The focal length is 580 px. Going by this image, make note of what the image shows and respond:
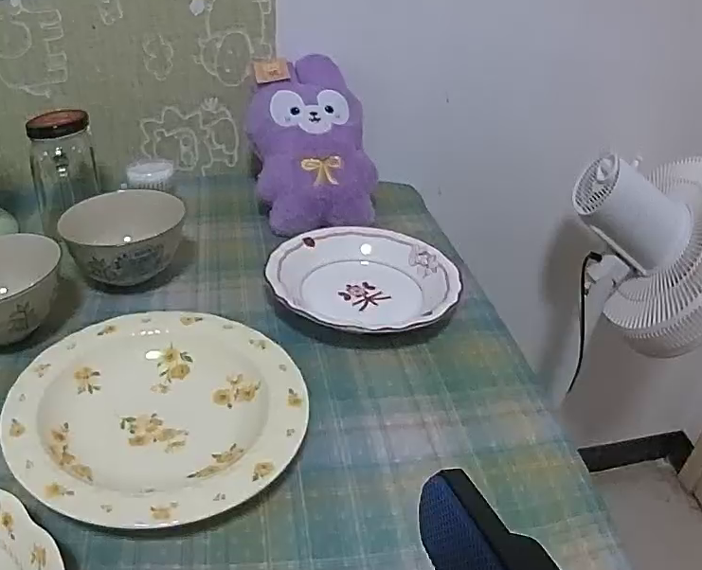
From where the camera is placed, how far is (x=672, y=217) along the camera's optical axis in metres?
0.681

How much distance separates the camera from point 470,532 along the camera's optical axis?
9.7 cm

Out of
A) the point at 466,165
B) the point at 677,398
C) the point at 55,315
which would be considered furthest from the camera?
the point at 677,398

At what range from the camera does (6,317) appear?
15.42 inches

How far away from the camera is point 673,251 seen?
2.256ft

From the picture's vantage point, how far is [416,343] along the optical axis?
487mm

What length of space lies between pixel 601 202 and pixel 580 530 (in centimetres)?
45.7

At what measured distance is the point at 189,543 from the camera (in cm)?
30.4

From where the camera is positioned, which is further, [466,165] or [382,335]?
[466,165]

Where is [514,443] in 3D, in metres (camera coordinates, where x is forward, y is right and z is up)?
(0.397, 0.121, -0.109)

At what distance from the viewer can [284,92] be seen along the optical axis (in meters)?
0.634

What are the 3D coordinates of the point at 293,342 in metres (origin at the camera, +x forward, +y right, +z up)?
(0.475, -0.047, -0.047)

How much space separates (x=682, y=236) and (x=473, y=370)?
1.410 ft

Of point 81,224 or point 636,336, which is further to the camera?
point 636,336

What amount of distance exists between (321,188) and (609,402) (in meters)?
0.889

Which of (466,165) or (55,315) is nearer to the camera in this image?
(55,315)

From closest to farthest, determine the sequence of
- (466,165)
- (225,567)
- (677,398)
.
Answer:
(225,567), (466,165), (677,398)

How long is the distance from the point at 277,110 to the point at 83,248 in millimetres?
278

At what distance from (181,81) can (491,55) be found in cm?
40.8

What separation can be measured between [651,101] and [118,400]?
86.1 cm

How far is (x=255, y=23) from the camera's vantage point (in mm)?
652

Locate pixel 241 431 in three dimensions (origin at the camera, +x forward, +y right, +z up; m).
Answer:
(0.370, -0.070, -0.096)

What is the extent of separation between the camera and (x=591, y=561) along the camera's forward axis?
1.025ft
